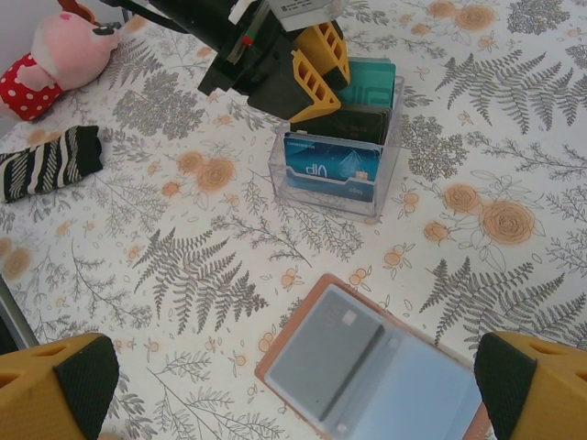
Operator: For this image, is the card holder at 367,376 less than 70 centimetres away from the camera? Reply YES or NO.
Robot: YES
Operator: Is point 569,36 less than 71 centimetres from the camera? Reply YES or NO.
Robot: YES
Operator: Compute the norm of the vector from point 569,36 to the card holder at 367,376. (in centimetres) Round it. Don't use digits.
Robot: thirty-eight centimetres
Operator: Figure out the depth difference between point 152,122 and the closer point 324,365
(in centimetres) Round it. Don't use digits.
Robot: nineteen centimetres
